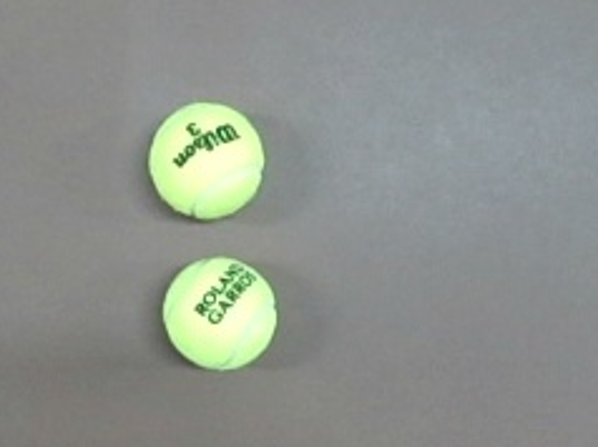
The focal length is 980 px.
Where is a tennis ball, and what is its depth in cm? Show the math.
Position in the image: (222, 315)
Edges: (164, 312), (275, 312)
Size in pixels = 275 − 164 = 111 px
Real size ≈ 6.6 cm
Depth = focal length × real size / size in pixels = 980 × 6.6 / 111 = 58.3 cm
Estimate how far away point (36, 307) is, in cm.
63.3
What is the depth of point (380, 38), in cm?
60.3
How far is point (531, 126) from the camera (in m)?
0.609
